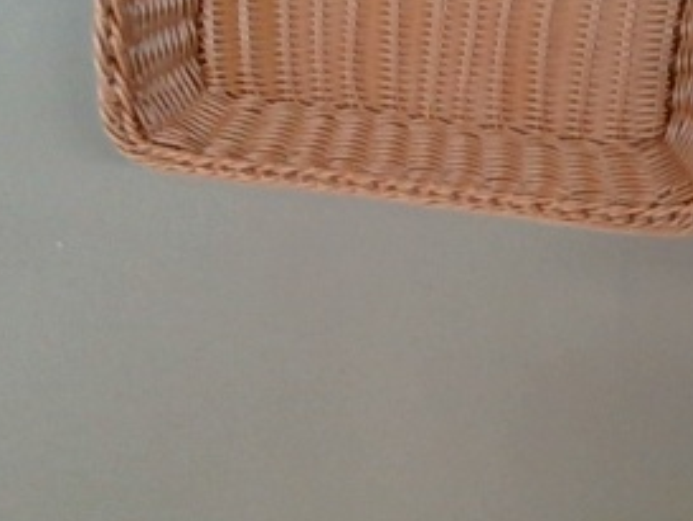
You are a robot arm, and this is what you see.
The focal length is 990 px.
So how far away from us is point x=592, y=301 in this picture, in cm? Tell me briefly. Seen from the camera, point x=592, y=301 lies at a depth of 58.7cm.
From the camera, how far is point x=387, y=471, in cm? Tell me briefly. The range from the camera to point x=387, y=471 is 64.7cm.
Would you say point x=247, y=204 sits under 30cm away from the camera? No.
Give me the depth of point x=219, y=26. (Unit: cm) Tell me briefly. The estimated depth of point x=219, y=26 from the camera is 57.4cm.
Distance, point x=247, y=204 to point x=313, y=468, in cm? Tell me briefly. Going straight from point x=247, y=204 to point x=313, y=468 covers 18.0cm.
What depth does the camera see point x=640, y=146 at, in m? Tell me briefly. The z-distance from the camera to point x=640, y=146 is 0.546m.
